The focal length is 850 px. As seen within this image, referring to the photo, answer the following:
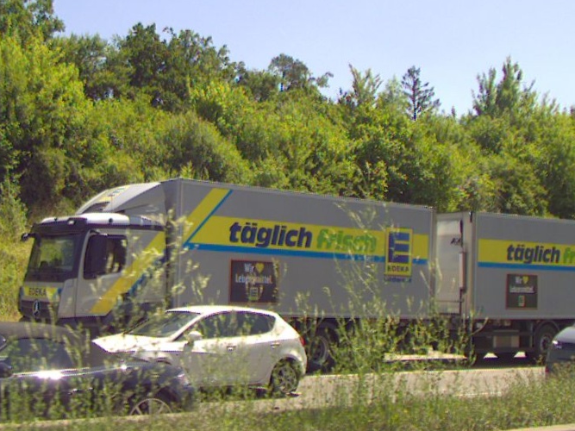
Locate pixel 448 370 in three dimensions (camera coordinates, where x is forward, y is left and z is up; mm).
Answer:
(5973, -1047, -1005)

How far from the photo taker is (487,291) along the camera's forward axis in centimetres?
2300

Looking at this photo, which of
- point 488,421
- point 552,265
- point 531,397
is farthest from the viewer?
point 552,265

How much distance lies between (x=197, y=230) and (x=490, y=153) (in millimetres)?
42493

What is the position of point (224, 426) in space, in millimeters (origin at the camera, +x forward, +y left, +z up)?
(3746, 280, -897)

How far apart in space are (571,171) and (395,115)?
16.3 meters

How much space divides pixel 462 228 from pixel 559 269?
378 cm

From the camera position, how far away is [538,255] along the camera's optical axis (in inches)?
963

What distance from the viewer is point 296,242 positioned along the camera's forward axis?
18.7 metres

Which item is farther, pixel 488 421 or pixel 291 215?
pixel 291 215

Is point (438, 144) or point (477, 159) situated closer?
point (438, 144)

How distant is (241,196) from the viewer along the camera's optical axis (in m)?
17.6

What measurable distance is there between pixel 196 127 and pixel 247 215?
22109 mm

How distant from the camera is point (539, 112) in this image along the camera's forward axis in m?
64.3

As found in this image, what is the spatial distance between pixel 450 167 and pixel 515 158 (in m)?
9.06

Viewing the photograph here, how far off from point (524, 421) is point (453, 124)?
5462 centimetres

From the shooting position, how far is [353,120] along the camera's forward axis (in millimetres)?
48540

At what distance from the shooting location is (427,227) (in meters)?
21.5

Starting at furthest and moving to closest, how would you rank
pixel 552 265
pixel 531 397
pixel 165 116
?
pixel 165 116 → pixel 552 265 → pixel 531 397

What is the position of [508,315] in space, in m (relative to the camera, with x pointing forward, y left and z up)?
(23.97, -5.62, -2.58)

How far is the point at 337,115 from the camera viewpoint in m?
52.6

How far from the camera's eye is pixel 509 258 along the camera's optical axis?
77.4ft

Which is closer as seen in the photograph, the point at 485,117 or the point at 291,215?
the point at 291,215
